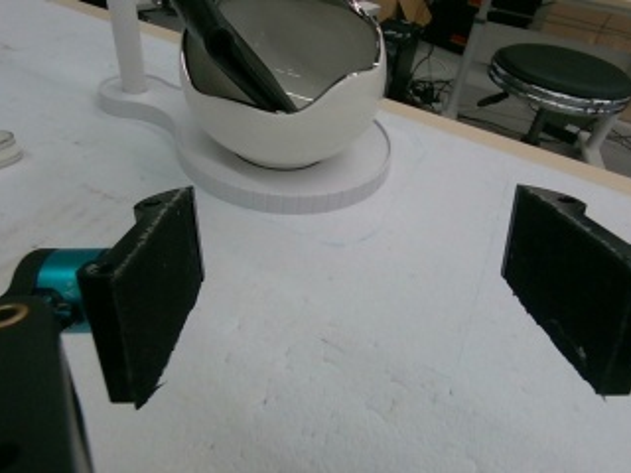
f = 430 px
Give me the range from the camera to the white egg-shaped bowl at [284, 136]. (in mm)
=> 253 mm
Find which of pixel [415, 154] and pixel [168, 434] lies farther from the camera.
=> pixel [415, 154]
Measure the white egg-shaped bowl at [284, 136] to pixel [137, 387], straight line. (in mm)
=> 196 mm
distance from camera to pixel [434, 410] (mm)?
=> 195 mm
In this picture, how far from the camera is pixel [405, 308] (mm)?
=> 238 mm
